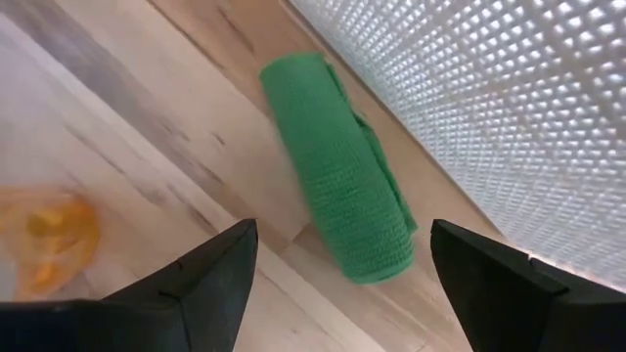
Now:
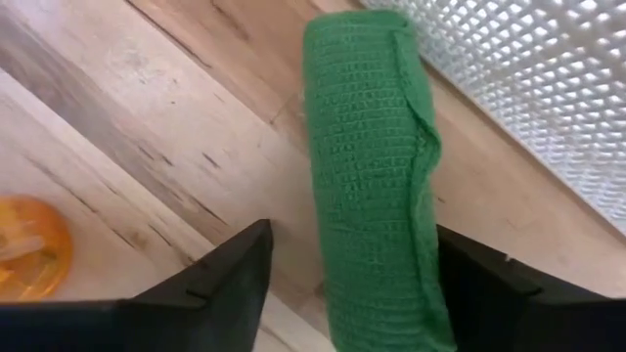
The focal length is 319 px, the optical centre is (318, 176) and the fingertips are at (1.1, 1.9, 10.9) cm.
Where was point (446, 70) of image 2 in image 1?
[385, 101]
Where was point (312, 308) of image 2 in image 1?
[291, 253]
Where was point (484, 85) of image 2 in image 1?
[408, 114]
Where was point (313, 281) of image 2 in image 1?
[293, 233]
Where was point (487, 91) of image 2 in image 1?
[409, 118]
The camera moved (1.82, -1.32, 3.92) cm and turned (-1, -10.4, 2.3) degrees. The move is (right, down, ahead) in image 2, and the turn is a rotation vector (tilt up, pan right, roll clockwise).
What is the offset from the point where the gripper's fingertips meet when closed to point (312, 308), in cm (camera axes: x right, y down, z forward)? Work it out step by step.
Same point in image 1: (291, 253)
Lens distortion: small
With the camera's turn undone = (291, 253) rotated by (1, 10.4, -2.3) degrees = (352, 247)
Parallax in y = 247 - 308 = -61 px
Pixels from centre = 247 - 176 = 71 px
Depth = (focal length × move down - pixels from centre × move ahead) / parallax = (319 × (-1.32) - 71 × 3.92) / (-61) = (-421.08 - 278.32) / (-61) = -699.4 / (-61) = 11.5 cm
Right of the camera = (x - centre x) × depth / focal length = (312 - 318) × 11.5 / 319 = -0.2 cm
Down from the camera = (y - centre y) × depth / focal length = (308 - 176) × 11.5 / 319 = 4.8 cm
From the fingertips = (right, down, depth) - fingertips = (-0.2, 4.8, 11.5) - (1.1, 1.9, 10.9) = (-1.3, 2.9, 0.6) cm
Between the fingers? no
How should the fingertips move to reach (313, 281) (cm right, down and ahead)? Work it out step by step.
Same point in image 1: (293, 233)
Lens distortion: small
With the camera's turn undone = (293, 233) rotated by (1, 10.4, -2.3) degrees = (353, 227)
Parallax in y = 227 - 281 = -54 px
Pixels from centre = 227 - 176 = 51 px
Depth = (focal length × move down - pixels from centre × move ahead) / parallax = (319 × (-1.32) - 51 × 3.92) / (-54) = (-421.08 - 199.92) / (-54) = -621 / (-54) = 11.5 cm
Right of the camera = (x - centre x) × depth / focal length = (313 - 318) × 11.5 / 319 = -0.2 cm
Down from the camera = (y - centre y) × depth / focal length = (281 - 176) × 11.5 / 319 = 3.8 cm
From the fingertips = (right, down, depth) - fingertips = (-0.2, 3.8, 11.5) - (1.1, 1.9, 10.9) = (-1.3, 1.9, 0.6) cm
Between the fingers? no
